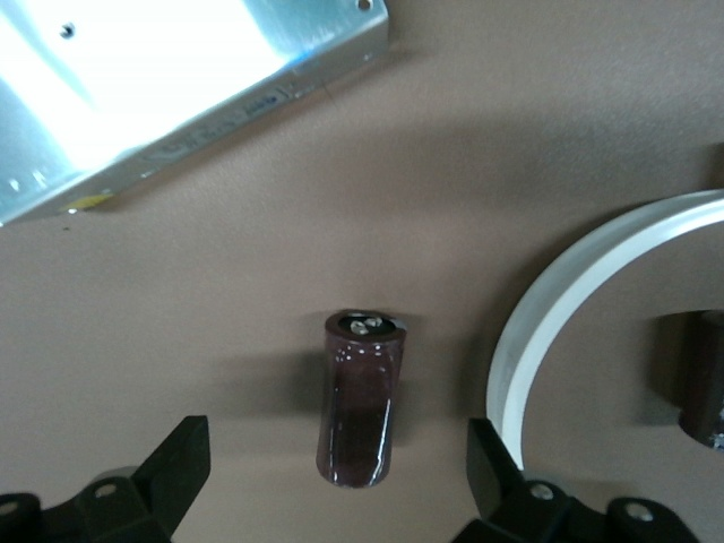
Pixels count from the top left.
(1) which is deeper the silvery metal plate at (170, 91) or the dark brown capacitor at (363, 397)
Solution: the dark brown capacitor
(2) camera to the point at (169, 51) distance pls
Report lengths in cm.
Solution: roughly 11.6 cm
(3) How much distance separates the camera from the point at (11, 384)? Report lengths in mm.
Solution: roughly 187 mm
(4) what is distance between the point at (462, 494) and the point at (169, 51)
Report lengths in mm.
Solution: roughly 202 mm
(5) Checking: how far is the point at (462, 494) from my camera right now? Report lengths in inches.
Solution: roughly 7.7 in
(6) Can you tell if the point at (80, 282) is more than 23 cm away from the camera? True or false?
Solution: false
